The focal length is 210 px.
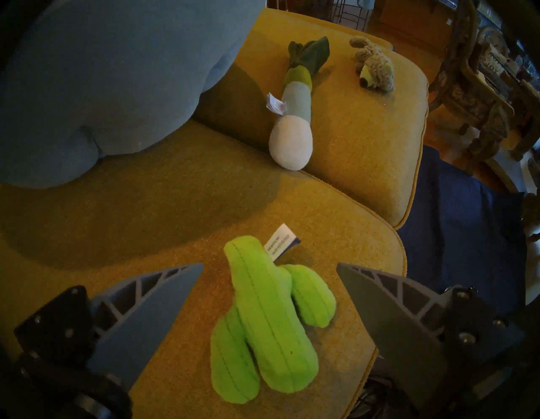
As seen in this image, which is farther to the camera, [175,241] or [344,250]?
[344,250]

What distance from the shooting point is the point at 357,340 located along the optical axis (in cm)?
16.1

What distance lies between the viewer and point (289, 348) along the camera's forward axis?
0.113 meters

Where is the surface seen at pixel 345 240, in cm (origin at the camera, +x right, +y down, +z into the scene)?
(7.5, 3.0, 20.0)

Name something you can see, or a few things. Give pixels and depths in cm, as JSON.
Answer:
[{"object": "lime-green cactus", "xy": [268, 322], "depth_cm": 11.7}]

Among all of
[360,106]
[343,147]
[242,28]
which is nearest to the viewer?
[242,28]

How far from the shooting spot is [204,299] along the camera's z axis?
151 millimetres

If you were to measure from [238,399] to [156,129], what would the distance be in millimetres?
221

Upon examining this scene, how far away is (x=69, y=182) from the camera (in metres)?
0.192

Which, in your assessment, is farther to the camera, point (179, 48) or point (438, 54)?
point (438, 54)

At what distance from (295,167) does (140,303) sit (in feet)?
0.691

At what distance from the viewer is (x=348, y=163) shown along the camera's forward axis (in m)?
0.272

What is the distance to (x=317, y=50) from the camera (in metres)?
0.289

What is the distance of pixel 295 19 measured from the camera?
1.631ft

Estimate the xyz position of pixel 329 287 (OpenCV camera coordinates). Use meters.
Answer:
(0.051, 0.066, 0.171)

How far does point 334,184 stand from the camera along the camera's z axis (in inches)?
11.14

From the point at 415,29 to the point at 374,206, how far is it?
406.6 centimetres

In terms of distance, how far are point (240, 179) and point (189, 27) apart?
0.139 m
